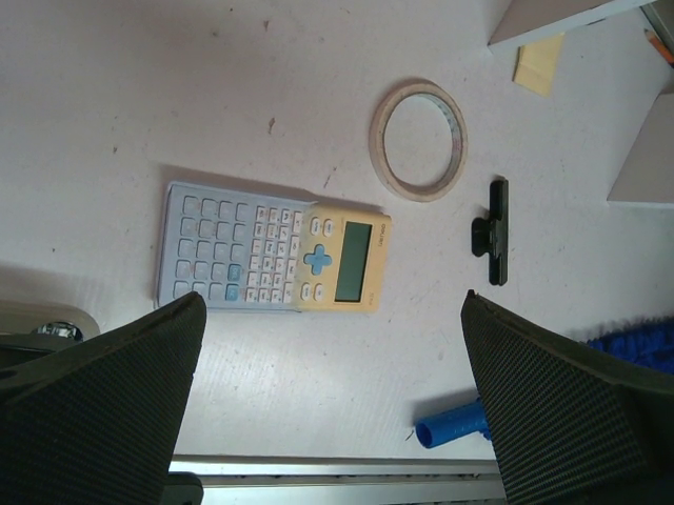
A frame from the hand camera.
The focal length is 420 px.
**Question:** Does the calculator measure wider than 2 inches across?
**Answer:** yes

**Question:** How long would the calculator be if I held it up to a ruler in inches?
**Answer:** That's around 6.2 inches.

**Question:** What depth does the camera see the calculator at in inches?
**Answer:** It's 10.6 inches away.

